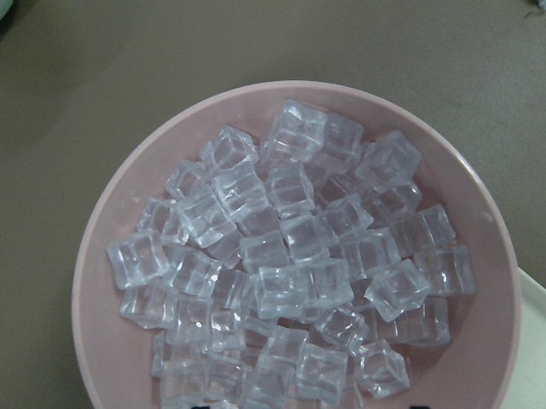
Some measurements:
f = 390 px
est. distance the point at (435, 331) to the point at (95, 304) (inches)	6.9
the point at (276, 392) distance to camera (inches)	8.3
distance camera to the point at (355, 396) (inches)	8.7
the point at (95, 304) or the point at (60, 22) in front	point at (95, 304)
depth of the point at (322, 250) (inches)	8.5
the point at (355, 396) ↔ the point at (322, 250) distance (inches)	3.3
